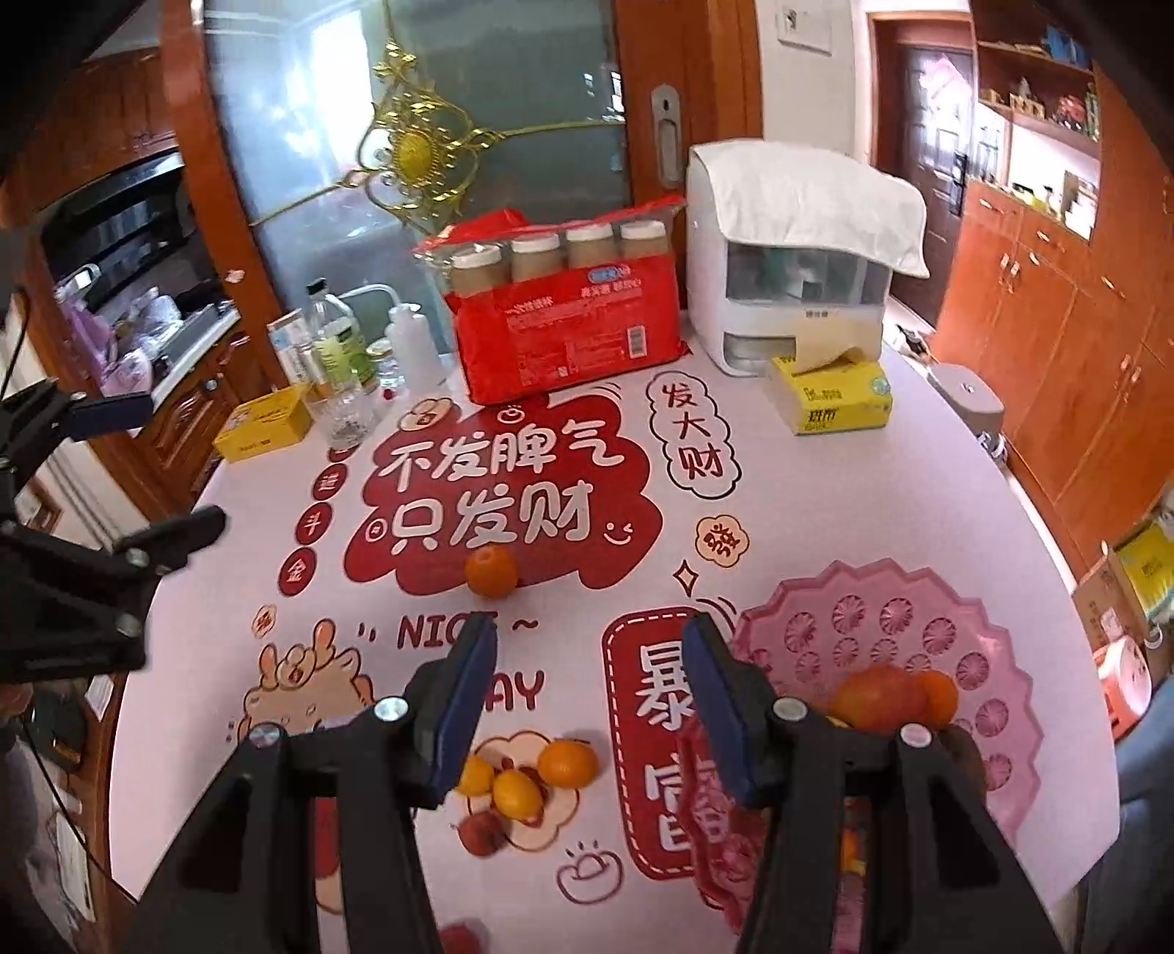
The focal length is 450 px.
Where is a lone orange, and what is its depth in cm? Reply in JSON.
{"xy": [491, 569], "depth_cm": 35.8}
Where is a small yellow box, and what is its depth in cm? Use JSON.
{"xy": [265, 422], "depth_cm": 54.6}
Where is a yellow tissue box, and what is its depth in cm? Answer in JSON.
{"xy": [833, 396], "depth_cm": 43.4}
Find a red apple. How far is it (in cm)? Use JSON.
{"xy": [877, 696], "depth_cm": 22.4}
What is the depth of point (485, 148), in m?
0.466
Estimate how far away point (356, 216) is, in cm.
51.1
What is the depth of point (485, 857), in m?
0.235
